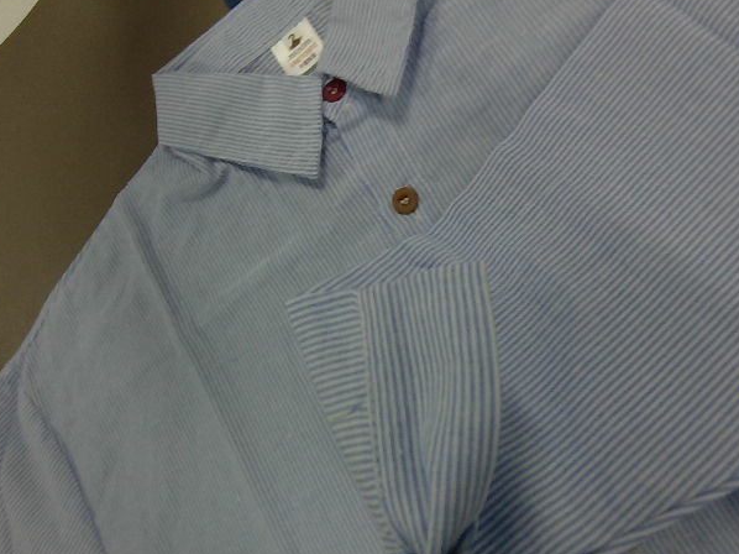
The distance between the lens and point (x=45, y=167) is 368 millimetres.
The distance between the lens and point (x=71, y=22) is 371 millimetres.
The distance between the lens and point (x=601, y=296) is 221 millimetres.
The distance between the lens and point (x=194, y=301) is 314 millimetres.
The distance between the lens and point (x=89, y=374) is 338 millimetres.
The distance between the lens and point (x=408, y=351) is 170 millimetres.
